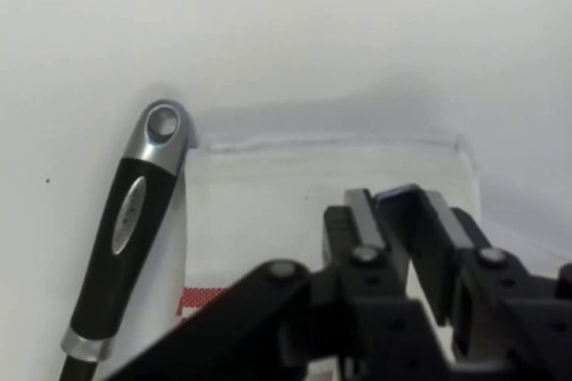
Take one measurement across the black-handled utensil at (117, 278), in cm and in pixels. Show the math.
Actual span ~ 2.3 cm
Edges: (88, 268), (134, 284)
Span in the image = sqrt((134 - 88)**2 + (284 - 268)**2) = 49 px
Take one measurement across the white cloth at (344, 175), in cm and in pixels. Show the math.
Actual span ~ 12.9 cm
Edges: (186, 231), (450, 139)
Span in the image = sqrt((450 - 186)**2 + (231 - 139)**2) = 280 px
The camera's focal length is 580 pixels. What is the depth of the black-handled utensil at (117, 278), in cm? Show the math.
Distance = focal length * actual span / span in the image = 580 * 2.3 / 49 = 27.2 cm
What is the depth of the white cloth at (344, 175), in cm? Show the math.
Distance = focal length * actual span / span in the image = 580 * 12.9 / 280 = 26.7 cm
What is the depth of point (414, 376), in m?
0.085
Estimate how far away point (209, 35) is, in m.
0.290
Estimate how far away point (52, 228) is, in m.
0.300
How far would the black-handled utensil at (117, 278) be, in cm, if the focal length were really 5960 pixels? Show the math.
Distance = focal length * actual span / span in the image = 5960 * 2.3 / 49 = 279.8 cm
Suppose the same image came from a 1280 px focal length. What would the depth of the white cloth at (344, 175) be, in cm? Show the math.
Distance = focal length * actual span / span in the image = 1280 * 12.9 / 280 = 59.0 cm
